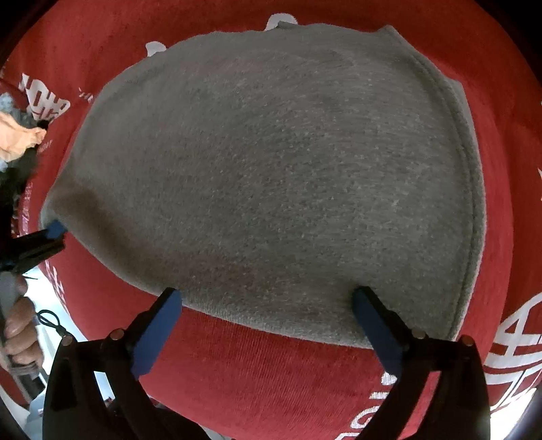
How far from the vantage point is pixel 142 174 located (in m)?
0.144

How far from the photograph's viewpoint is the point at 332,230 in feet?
0.385

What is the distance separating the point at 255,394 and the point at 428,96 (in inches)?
10.79

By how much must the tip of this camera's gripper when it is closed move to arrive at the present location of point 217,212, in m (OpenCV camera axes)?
(-0.034, -0.048, 0.000)

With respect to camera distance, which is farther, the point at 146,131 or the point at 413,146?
the point at 146,131

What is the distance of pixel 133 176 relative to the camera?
146mm

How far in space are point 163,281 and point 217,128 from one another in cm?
11.5

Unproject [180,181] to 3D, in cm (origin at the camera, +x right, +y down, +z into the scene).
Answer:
(-6.3, -3.5, 13.6)

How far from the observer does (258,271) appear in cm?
12.2

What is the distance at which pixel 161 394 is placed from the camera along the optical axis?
13.3cm

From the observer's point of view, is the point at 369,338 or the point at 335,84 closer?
the point at 369,338

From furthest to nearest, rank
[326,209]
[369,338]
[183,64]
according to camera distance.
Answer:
[183,64]
[326,209]
[369,338]

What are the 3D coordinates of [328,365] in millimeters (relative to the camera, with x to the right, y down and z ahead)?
(37, 86, 113)

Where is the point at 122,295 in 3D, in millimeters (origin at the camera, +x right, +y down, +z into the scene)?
(-131, 57, 147)

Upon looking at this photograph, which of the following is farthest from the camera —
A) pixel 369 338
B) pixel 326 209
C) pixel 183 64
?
pixel 183 64

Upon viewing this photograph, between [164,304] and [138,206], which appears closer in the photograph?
[164,304]

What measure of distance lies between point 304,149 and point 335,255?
0.220ft

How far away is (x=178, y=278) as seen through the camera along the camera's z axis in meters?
0.130

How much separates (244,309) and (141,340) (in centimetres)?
6.6

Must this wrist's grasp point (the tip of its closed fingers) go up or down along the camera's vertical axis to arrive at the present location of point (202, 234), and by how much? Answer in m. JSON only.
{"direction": "up", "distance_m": 0.034}

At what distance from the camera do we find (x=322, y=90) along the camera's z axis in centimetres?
12.7

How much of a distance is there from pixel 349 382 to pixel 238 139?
0.180 m

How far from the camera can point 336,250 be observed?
11.6 centimetres

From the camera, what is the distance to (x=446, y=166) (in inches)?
4.22

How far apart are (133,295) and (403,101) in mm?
268

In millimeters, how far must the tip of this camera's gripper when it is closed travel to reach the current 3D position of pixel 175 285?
65

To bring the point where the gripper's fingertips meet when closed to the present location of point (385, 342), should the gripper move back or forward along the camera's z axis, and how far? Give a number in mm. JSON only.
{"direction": "back", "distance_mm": 55}
